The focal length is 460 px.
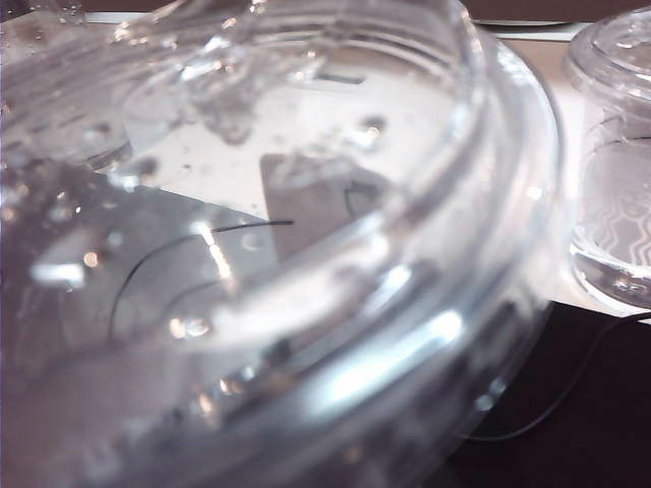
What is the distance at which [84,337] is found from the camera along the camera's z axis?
28.9cm

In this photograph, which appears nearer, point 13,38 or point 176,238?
point 176,238

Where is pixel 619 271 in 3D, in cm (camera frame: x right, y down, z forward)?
(12.1, 1.2, 19.5)

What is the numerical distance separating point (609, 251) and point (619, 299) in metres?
0.027

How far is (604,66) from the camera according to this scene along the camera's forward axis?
0.157 m

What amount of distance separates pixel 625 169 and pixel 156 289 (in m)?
0.273

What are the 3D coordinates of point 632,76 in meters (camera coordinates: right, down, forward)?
(0.097, -0.054, 0.150)

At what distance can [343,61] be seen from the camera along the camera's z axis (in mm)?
562

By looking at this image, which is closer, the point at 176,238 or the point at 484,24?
the point at 176,238

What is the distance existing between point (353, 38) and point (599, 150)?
1.570ft

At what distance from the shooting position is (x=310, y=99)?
1.661 ft

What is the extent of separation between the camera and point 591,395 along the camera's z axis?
6.80 inches

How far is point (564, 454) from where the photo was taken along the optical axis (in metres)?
0.158

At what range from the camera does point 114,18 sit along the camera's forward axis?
755mm

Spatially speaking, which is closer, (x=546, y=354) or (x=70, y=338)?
(x=546, y=354)

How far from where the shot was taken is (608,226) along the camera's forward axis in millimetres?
186

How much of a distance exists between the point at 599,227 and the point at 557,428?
0.270 ft

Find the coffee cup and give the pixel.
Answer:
(285, 254)
